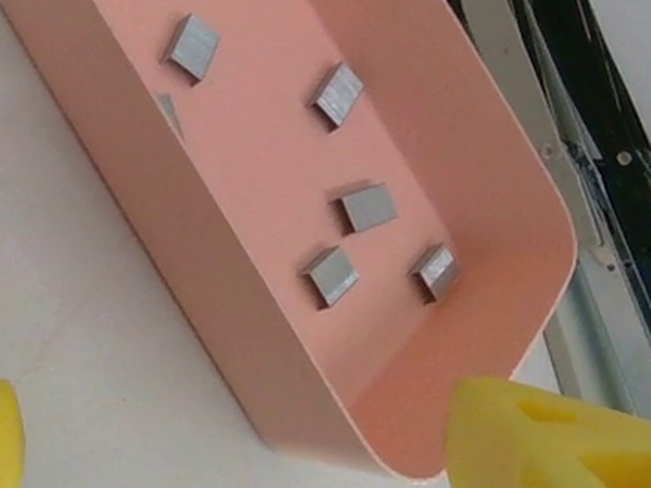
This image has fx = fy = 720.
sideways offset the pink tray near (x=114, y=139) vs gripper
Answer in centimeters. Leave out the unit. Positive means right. -2.8
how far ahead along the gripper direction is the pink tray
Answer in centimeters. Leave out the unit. 8.9
